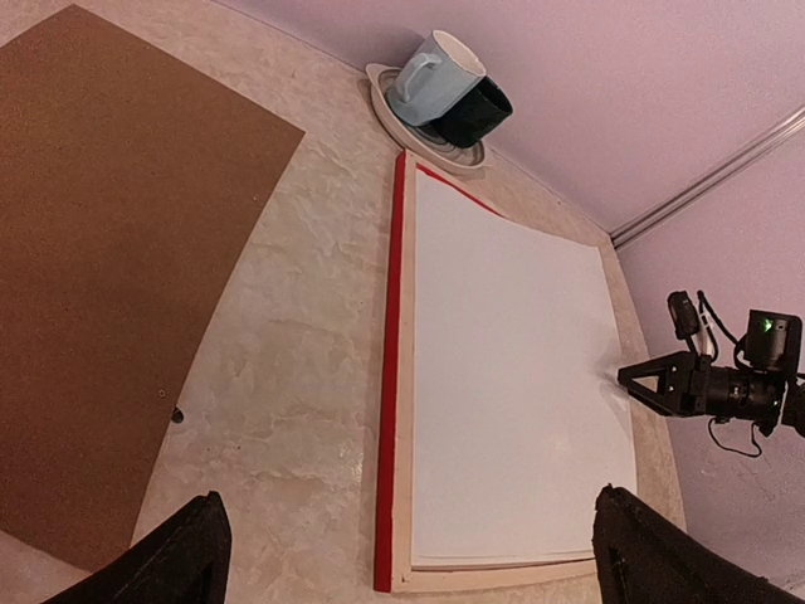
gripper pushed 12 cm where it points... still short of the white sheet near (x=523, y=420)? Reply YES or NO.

YES.

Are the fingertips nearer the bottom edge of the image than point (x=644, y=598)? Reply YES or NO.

NO.

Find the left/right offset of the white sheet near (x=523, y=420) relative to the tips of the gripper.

Right by 11.7 cm.

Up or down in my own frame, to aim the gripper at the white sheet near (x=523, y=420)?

Down.

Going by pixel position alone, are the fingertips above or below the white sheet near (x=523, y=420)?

Below.

